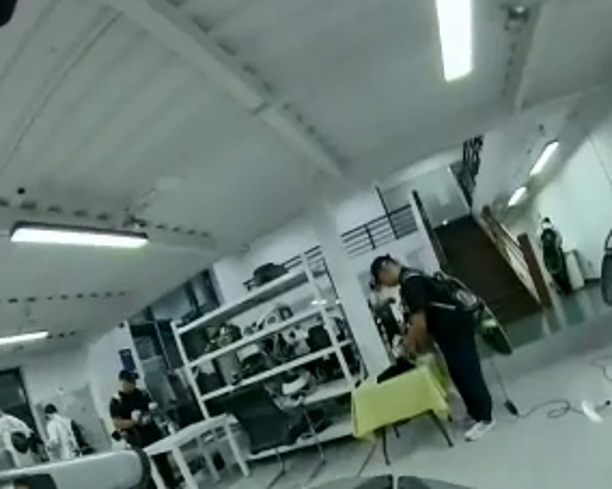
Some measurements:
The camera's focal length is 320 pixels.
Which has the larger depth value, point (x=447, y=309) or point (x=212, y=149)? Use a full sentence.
Ranking point (x=447, y=309) and point (x=212, y=149) by depth, the farther comes out as point (x=212, y=149).
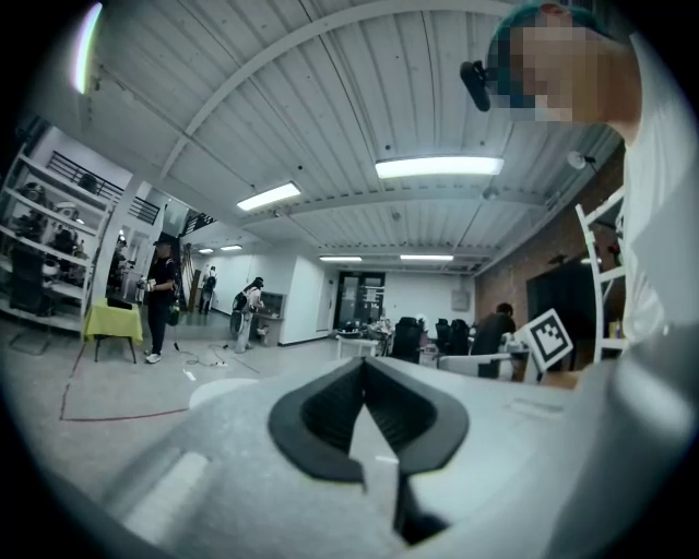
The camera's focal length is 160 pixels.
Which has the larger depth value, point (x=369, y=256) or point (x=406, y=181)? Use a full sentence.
Ranking point (x=369, y=256) and point (x=406, y=181) by depth, the farther comes out as point (x=369, y=256).
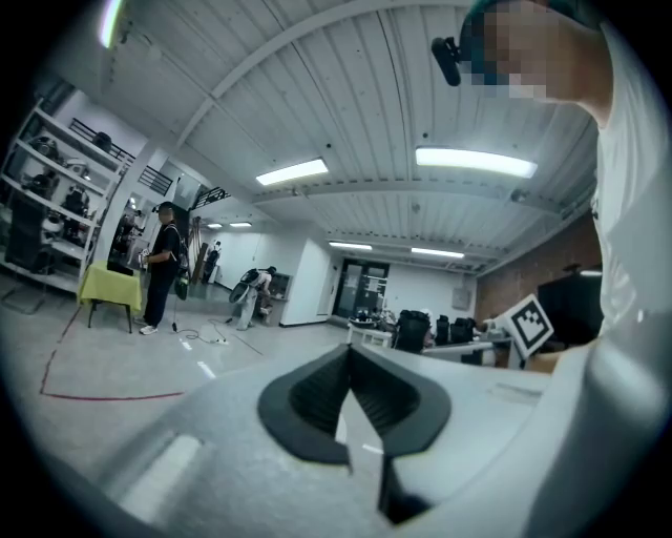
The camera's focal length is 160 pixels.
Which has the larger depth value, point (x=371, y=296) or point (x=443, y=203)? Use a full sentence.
Ranking point (x=371, y=296) and point (x=443, y=203) by depth, the farther comes out as point (x=371, y=296).
